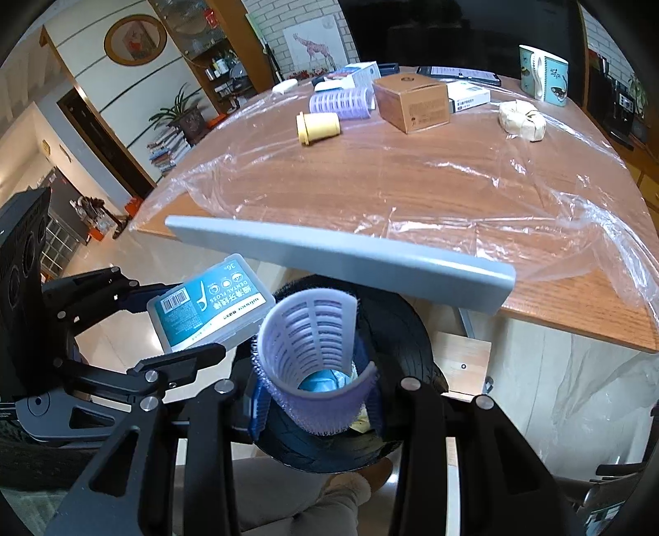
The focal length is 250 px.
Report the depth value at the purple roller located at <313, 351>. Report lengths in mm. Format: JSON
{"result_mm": 107}
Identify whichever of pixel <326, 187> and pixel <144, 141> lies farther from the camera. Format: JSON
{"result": "pixel <144, 141>"}
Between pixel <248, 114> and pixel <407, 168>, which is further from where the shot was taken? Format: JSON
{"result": "pixel <248, 114>"}
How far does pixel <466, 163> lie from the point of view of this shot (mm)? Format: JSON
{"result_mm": 162}
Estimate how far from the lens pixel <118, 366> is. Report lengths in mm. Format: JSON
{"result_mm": 1307}
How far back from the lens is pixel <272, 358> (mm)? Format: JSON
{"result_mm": 84}
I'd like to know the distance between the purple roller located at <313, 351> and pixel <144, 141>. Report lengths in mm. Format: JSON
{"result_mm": 1945}
